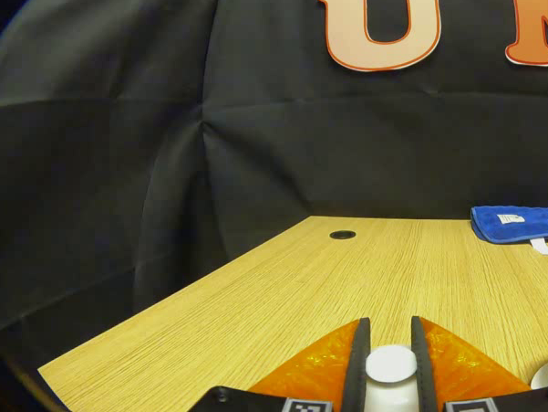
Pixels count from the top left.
Input: So is pixel column 302, row 265 further from the camera than 24 centimetres, would you say? Answer yes or no.
Output: yes
Input: depth of pixel column 206, row 73
Give it in cm.
Output: 70.5 centimetres
Input: What's the straight distance from pixel column 451, row 282 over to pixel column 206, row 73? Give it in cm.
Output: 77.4 centimetres
